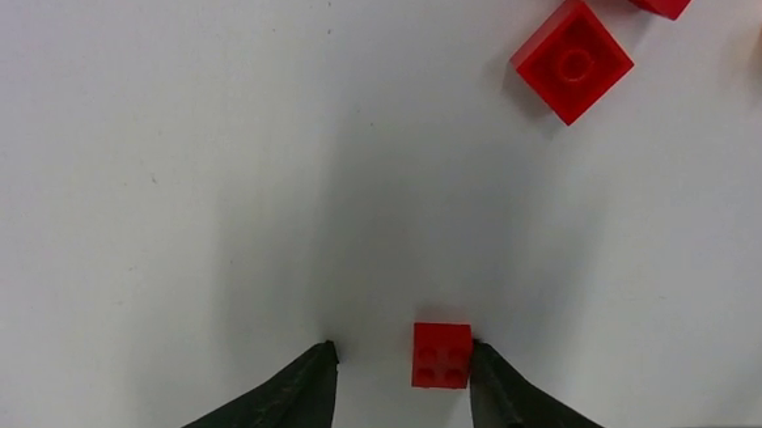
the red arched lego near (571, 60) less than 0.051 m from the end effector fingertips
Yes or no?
no
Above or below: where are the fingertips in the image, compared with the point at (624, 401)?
above
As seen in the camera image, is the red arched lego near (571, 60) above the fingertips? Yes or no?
yes
